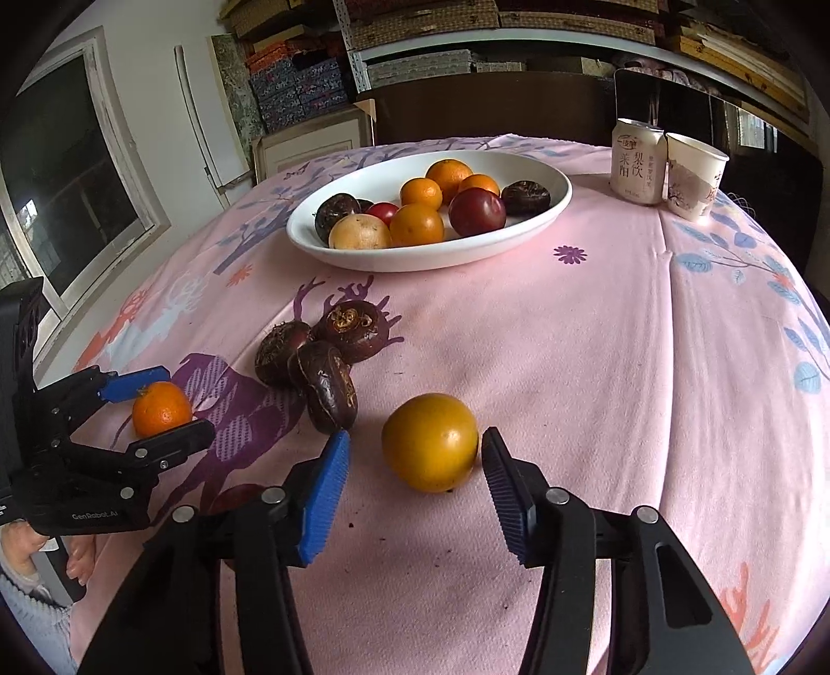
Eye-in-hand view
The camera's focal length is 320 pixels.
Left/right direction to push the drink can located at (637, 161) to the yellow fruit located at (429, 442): left.
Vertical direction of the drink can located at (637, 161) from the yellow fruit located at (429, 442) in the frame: up
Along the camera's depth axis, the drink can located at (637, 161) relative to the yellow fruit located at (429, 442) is farther.
